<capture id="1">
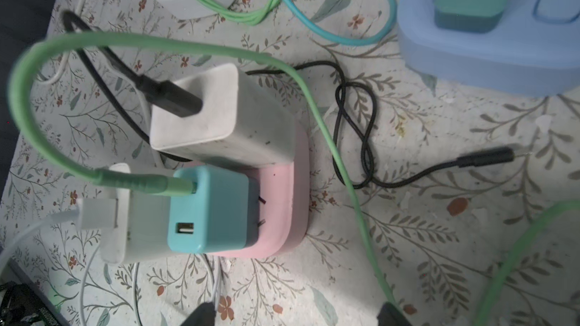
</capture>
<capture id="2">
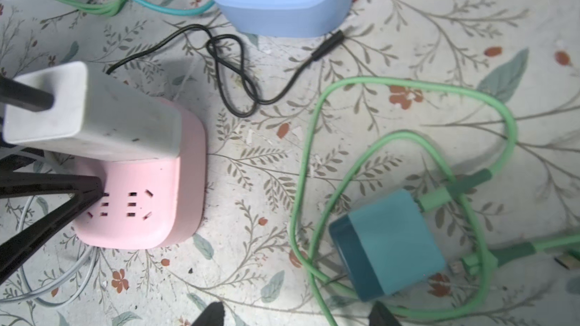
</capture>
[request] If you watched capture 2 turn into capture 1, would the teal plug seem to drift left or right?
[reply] left
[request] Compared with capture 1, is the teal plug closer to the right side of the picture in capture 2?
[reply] yes
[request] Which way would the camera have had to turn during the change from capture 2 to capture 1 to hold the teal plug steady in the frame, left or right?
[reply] left
